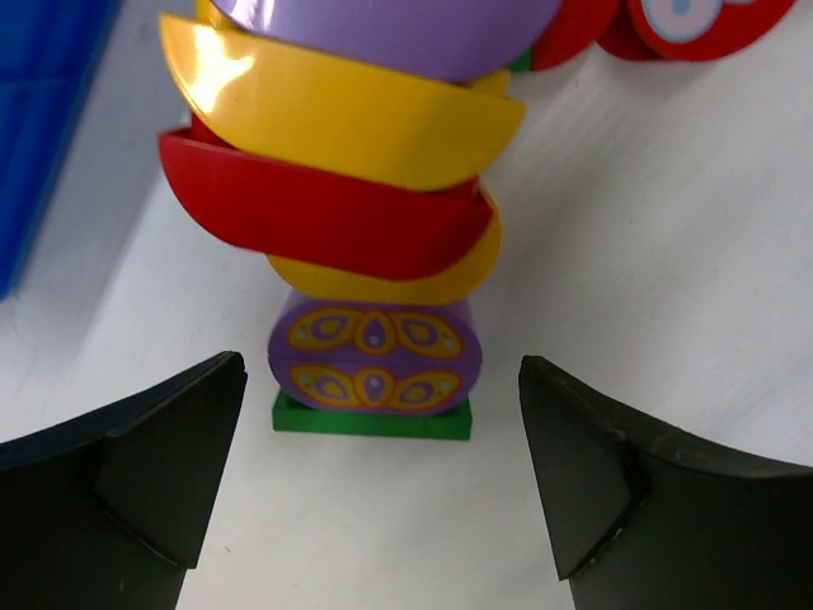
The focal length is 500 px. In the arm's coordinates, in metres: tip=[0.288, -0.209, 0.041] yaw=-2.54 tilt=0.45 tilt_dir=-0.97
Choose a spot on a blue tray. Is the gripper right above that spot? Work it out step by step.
Blue tray: at (52, 38)
Spot straight below the gripper: (379, 365)
Offset right in the image ~ -0.081 m
Offset up in the image ~ 0.087 m
Image right, in the arm's axes = (cos(yaw), sin(yaw)) = (cos(-2.54), sin(-2.54)) = (-0.824, -0.566)
Image up, in the arm's axes = (-sin(yaw), cos(yaw)) = (0.566, -0.824)
Move = offset right * image right + offset up * image up = -0.081 * (-0.824, -0.566) + 0.087 * (0.566, -0.824) = (0.116, -0.026) m
Goal = tip + move = (0.288, -0.209) + (0.116, -0.026) = (0.404, -0.235) m
Length of the move = sqrt(0.116**2 + (-0.026)**2) = 0.119 m
Lined up (within 0.02 m)? 0.119 >= 0.02, so no
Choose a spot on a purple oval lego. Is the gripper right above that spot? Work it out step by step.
Purple oval lego: at (455, 41)
Spot straight below the gripper: (379, 365)
Offset right in the image ~ 0.015 m
Offset up in the image ~ 0.083 m
Image right, in the arm's axes = (cos(yaw), sin(yaw)) = (cos(-2.54), sin(-2.54)) = (-0.824, -0.566)
Image up, in the arm's axes = (-sin(yaw), cos(yaw)) = (0.566, -0.824)
Move = offset right * image right + offset up * image up = 0.015 * (-0.824, -0.566) + 0.083 * (0.566, -0.824) = (0.035, -0.077) m
Goal = tip + move = (0.288, -0.209) + (0.035, -0.077) = (0.323, -0.286) m
Length of the move = sqrt(0.035**2 + (-0.077)**2) = 0.085 m
Lined up (within 0.02 m)? 0.085 >= 0.02, so no
